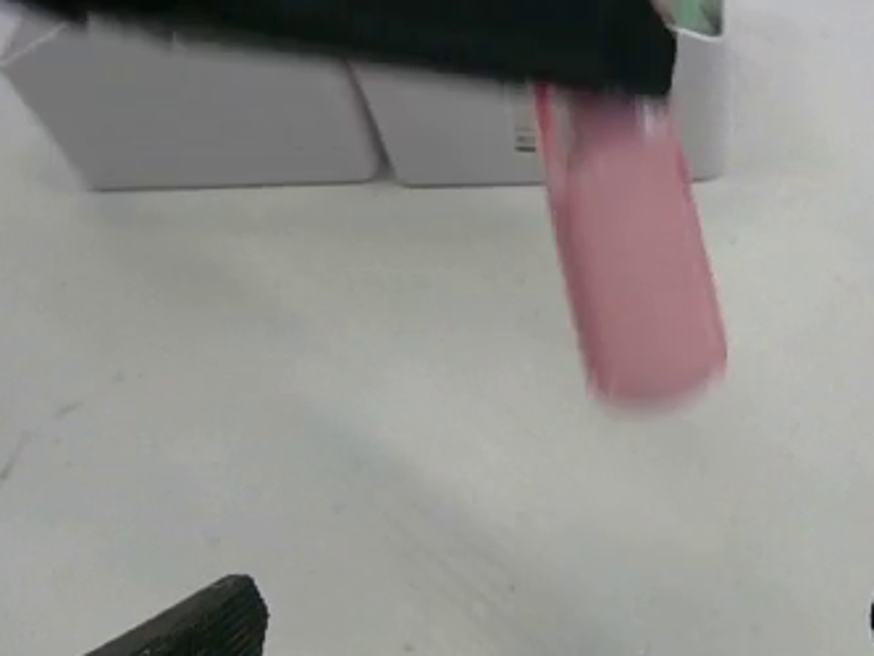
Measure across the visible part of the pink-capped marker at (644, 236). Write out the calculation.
Real size ≈ 2.6 cm
Edge pixels: (559, 254), (698, 225)
Apparent size = √((698 − 559)² + (254 − 225)²) = 142 px
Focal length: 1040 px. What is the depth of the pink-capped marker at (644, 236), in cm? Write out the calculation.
Depth = focal length × real size / apparent size = 1040 × 2.6 / 142 = 19.0 cm
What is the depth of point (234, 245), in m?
0.45
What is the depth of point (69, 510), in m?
0.39
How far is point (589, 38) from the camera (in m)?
0.16
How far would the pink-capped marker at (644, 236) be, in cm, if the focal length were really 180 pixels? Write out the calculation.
Depth = focal length × real size / apparent size = 180 × 2.6 / 142 = 3.3 cm
